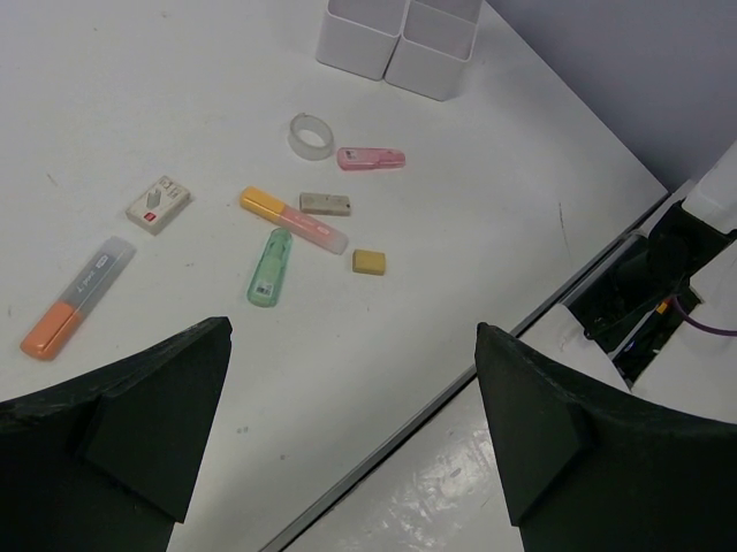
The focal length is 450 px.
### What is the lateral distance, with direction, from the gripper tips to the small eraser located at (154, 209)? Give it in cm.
19.6 left

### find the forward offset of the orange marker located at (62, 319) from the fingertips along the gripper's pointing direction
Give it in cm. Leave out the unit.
11.9

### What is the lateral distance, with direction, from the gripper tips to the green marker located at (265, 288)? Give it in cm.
9.2 left

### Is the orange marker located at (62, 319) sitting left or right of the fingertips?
left

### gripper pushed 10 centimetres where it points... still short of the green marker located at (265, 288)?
Yes

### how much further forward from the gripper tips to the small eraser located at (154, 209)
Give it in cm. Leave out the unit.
23.4

